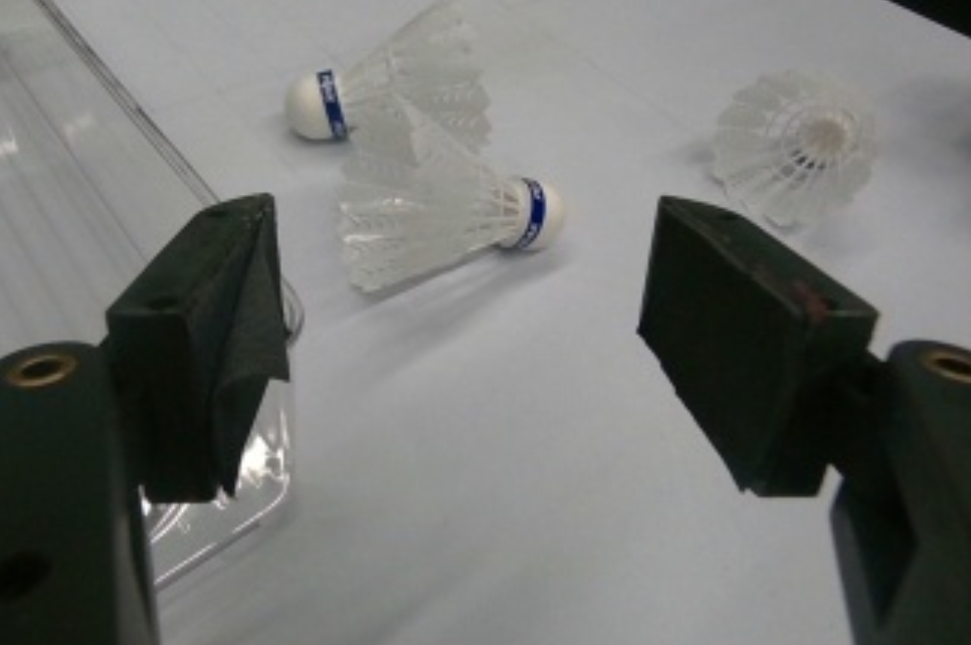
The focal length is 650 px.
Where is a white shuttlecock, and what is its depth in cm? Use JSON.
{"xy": [797, 128], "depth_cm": 30.5}
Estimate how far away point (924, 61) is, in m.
0.408
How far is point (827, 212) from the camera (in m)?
0.269
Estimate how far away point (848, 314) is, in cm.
7.4
